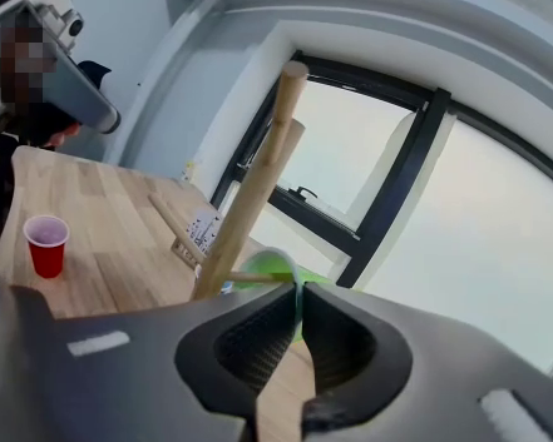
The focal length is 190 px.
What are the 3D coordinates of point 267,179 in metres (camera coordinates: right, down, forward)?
(-0.006, -0.026, 0.118)

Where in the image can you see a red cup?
(47,246)

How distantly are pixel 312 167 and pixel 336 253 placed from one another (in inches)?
19.23

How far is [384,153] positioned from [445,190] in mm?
362

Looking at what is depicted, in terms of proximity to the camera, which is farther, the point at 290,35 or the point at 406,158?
the point at 290,35

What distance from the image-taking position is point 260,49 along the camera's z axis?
2.519ft

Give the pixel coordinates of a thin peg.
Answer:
(237, 278)

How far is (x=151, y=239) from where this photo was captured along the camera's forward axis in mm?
450

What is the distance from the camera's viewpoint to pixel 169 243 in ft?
1.584

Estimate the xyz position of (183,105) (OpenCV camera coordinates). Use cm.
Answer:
(-62.1, -71.4, 103.0)

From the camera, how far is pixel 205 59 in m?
0.981

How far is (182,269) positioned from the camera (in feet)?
1.397

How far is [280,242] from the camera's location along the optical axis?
3.561 feet

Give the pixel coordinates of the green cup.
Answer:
(270,271)

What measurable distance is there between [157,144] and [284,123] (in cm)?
143.6

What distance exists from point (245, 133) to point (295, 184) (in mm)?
457

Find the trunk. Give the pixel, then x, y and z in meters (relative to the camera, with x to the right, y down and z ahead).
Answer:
(253,192), at (-0.015, -0.018, 0.120)

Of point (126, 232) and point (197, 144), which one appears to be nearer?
point (126, 232)

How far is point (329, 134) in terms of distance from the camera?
95.2 cm

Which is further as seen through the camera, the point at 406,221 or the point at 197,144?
the point at 197,144

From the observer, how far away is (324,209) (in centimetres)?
98.8
